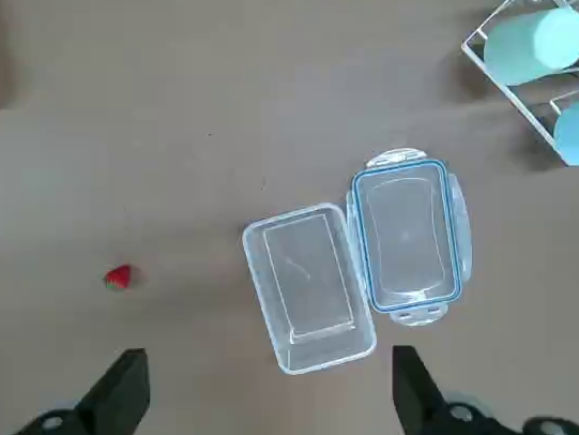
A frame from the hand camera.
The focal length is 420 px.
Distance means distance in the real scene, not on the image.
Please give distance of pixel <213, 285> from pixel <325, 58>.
34.7 cm.

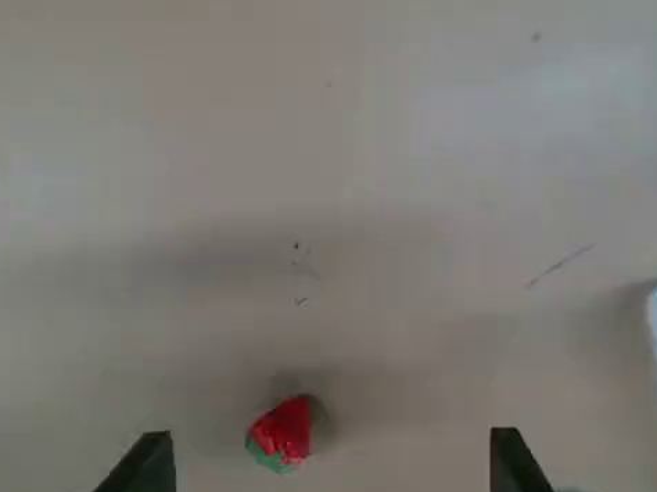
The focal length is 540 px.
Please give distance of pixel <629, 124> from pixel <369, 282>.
15.0 cm.

